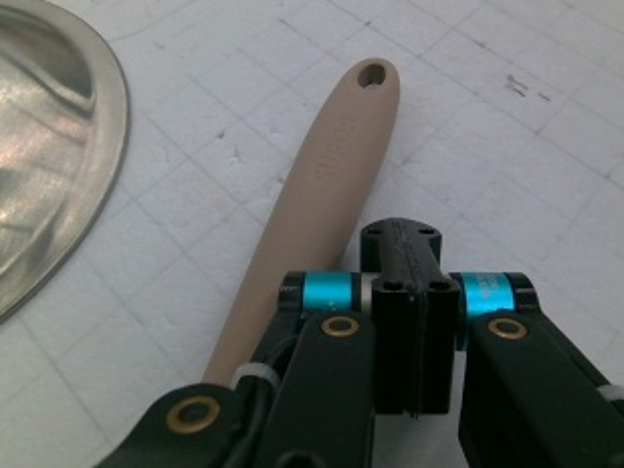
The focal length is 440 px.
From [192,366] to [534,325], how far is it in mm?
77

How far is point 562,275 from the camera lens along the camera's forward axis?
0.107 m

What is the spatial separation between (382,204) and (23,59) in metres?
0.126

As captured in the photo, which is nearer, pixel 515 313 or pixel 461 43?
pixel 515 313

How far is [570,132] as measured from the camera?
4.98 inches

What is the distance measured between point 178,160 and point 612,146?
0.130 meters

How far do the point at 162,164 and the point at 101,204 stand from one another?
0.020 metres

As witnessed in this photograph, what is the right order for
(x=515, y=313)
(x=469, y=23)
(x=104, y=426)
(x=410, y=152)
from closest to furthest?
1. (x=515, y=313)
2. (x=104, y=426)
3. (x=410, y=152)
4. (x=469, y=23)

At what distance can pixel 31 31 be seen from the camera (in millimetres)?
159

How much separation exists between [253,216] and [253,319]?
42mm

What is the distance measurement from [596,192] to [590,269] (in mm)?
24

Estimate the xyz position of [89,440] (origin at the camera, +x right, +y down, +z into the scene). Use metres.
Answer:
(-0.049, 0.046, 0.101)

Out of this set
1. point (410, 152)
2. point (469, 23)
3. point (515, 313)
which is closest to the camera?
point (515, 313)

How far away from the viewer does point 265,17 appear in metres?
0.159

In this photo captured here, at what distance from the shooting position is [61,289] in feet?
0.388

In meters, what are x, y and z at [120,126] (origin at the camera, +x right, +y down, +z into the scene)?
(-0.058, -0.033, 0.139)

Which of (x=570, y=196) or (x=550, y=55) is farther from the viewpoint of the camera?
(x=550, y=55)

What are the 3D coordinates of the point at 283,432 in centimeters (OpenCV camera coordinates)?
(-0.3, 2.2, 4.8)

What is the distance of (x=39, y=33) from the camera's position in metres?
0.158

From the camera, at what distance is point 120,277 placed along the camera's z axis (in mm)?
118

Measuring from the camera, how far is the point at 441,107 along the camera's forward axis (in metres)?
0.134

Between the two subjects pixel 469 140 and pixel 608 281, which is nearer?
pixel 608 281

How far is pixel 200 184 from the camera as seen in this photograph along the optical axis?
0.424 ft
